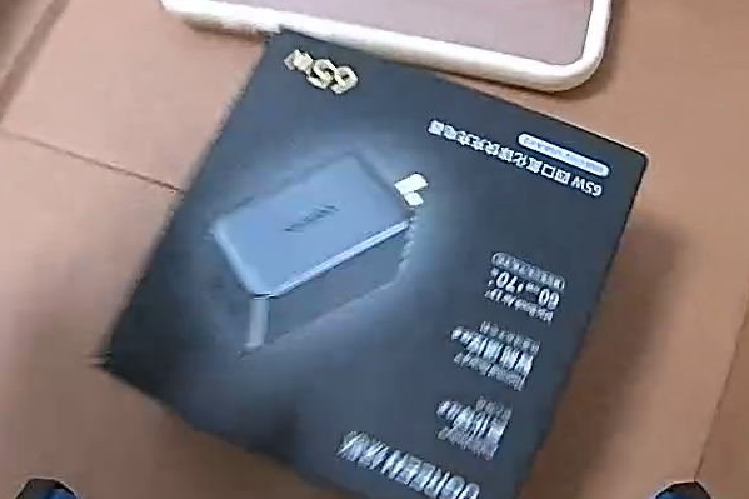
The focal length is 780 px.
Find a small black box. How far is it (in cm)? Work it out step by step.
Pixel: (370, 288)
Edge pixels: (181, 199), (575, 357)
Span in the image = √((575 - 181)² + (357 - 199)²) = 424 px
Physical span ≈ 9.0 cm
Depth = focal length × physical span / span in the image = 780 × 9.0 / 424 = 16.6 cm
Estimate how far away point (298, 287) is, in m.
0.16
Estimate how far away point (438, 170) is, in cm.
16.2
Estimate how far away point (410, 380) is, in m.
0.15
